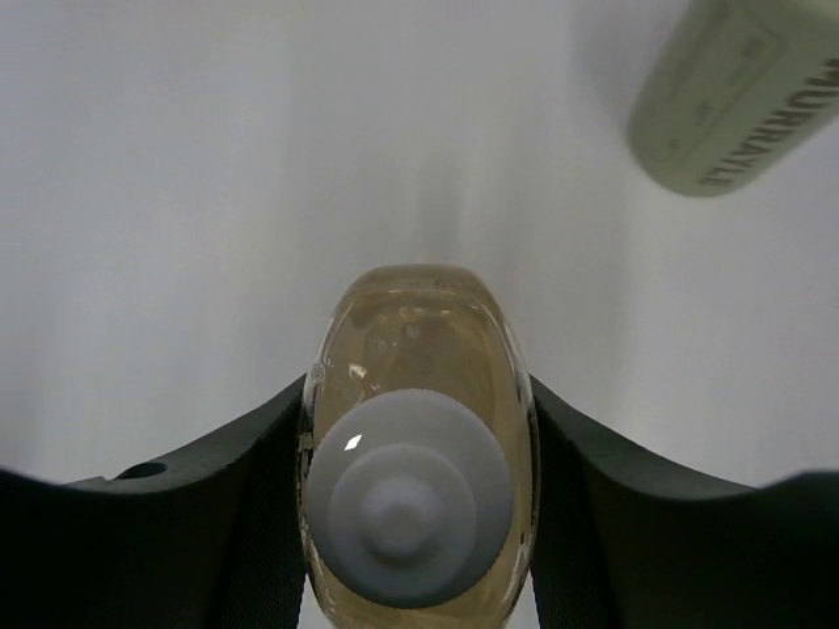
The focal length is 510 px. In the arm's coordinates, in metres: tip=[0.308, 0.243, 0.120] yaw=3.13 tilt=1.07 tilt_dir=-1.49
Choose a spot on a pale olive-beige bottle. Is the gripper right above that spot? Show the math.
Pale olive-beige bottle: at (741, 85)
Spot straight below the gripper: (421, 376)
Error right in the image ≈ 0.105 m
Error up in the image ≈ 0.094 m
Image right, in the arm's axes = (cos(yaw), sin(yaw)) = (cos(3.13), sin(3.13)) = (-1.000, 0.012)
Image up, in the arm's axes = (-sin(yaw), cos(yaw)) = (-0.012, -1.000)
Move = error right * image right + error up * image up = 0.105 * (-1.000, 0.012) + 0.094 * (-0.012, -1.000) = (-0.106, -0.093) m
Goal = tip + move = (0.308, 0.243) + (-0.106, -0.093) = (0.202, 0.150) m
Length of the move = sqrt((-0.106)^2 + (-0.093)^2) = 0.141 m
Lined up (within 0.02 m)? 0.141 >= 0.02, so no
